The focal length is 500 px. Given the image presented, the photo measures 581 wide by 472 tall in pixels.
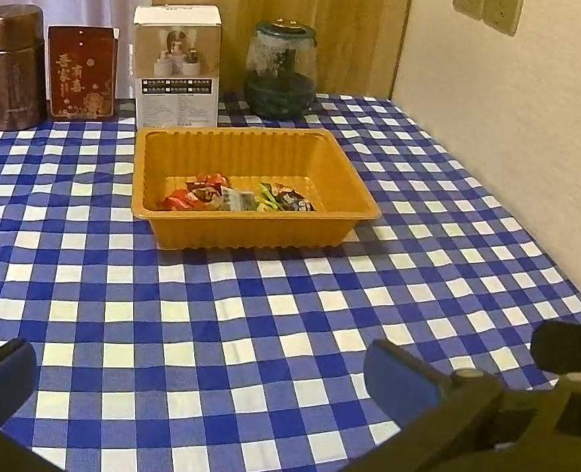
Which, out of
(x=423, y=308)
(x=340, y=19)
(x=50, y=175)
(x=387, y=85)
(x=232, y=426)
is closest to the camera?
(x=232, y=426)

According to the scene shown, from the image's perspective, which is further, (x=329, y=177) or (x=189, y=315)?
(x=329, y=177)

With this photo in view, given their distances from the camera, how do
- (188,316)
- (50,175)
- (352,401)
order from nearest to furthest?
(352,401), (188,316), (50,175)

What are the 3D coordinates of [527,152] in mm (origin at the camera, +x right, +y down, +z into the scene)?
(368, -121, 703)

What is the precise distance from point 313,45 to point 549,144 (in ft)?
1.393

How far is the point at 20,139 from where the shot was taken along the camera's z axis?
0.704 m

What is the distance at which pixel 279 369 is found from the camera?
44.9cm

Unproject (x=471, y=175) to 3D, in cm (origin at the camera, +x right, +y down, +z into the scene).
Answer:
(31.4, -10.1, 82.3)

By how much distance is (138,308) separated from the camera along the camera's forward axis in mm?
481

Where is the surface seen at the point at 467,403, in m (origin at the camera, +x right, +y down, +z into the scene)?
(0.034, 0.031, 0.086)

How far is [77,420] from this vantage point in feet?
1.188

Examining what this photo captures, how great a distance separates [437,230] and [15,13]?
0.711 m

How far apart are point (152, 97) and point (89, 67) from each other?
0.116 m

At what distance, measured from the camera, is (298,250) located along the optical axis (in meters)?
0.596

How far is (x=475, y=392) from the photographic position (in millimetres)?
90

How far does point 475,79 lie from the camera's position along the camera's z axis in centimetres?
79.6

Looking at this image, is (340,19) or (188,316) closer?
(188,316)

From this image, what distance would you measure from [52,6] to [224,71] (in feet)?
3.199

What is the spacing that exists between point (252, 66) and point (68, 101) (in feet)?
1.061

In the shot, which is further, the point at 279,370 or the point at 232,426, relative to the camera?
the point at 279,370

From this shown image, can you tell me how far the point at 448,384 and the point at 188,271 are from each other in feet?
1.504

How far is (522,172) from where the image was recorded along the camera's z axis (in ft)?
2.362

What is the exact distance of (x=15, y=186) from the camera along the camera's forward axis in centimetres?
60.0
